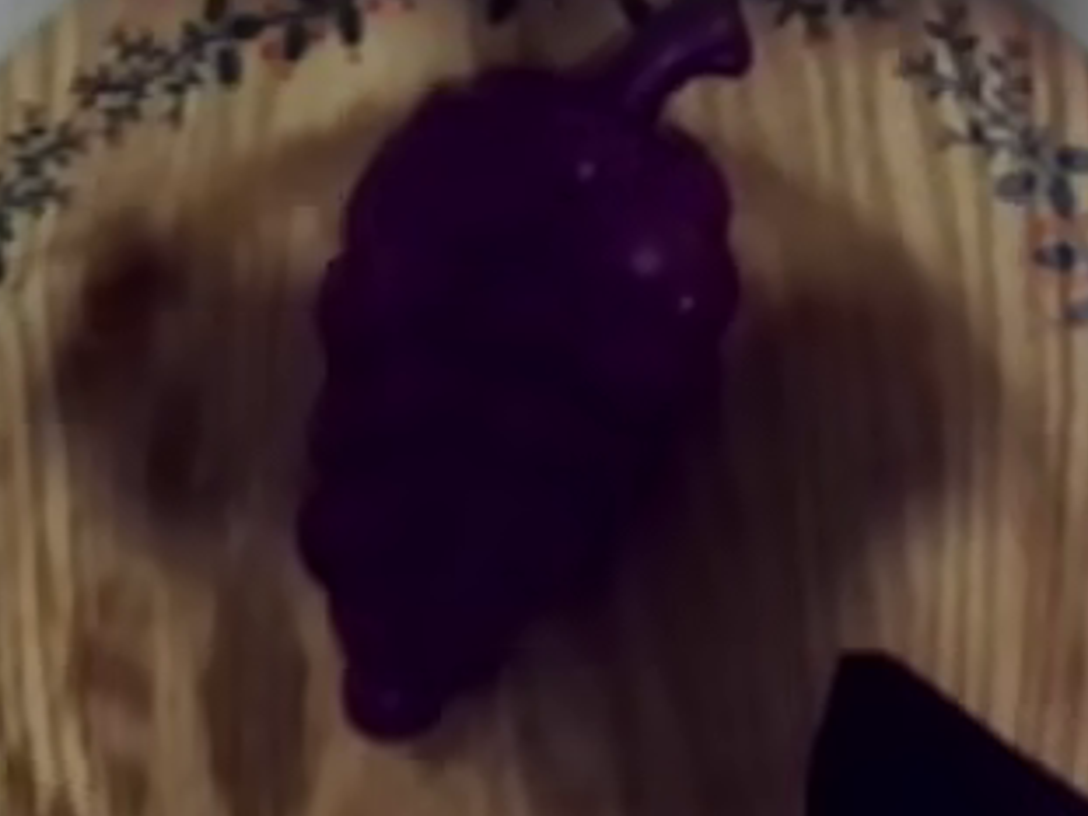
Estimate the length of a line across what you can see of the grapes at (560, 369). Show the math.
Physical span ≈ 6.3 cm
Opposite edges: (320, 348), (717, 384)
Apparent span = √((717 - 320)² + (384 - 348)²) = 399 px
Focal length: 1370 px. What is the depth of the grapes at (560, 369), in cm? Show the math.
Distance = focal length · physical span / apparent span = 1370 · 6.3 / 399 = 21.6 cm
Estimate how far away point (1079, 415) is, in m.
0.213
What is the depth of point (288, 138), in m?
0.245
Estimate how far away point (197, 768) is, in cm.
27.2
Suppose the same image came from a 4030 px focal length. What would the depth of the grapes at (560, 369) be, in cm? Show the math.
Distance = focal length · physical span / apparent span = 4030 · 6.3 / 399 = 63.6 cm
